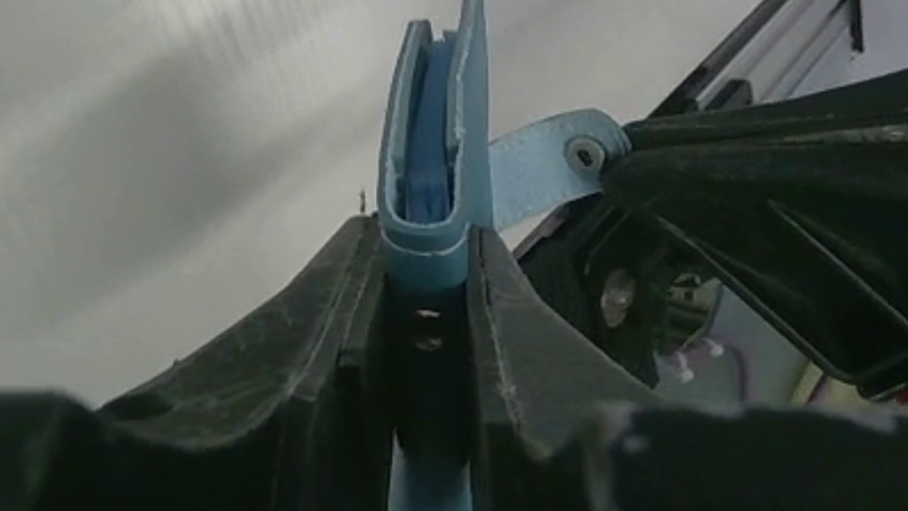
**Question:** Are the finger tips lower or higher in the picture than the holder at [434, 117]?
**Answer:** Lower.

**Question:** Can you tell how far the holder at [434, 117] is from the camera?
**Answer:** Approximately 143mm.

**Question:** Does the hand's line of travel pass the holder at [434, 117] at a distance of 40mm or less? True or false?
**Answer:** True.

